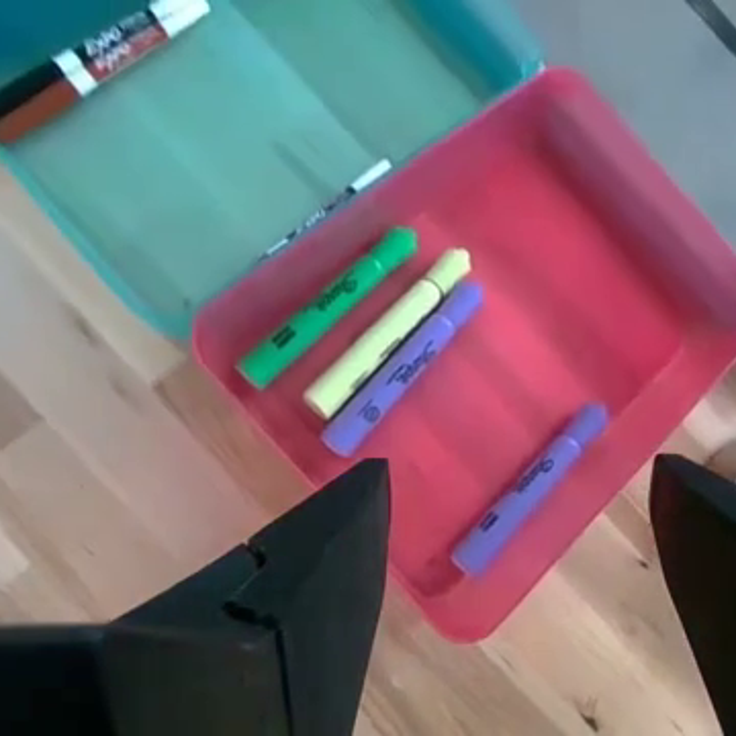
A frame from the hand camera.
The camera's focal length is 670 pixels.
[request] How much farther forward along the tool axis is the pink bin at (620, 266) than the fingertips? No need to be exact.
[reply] roughly 32 cm
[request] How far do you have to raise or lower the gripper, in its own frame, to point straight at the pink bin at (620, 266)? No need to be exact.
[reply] down: 3 cm
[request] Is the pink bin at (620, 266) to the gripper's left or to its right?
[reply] right
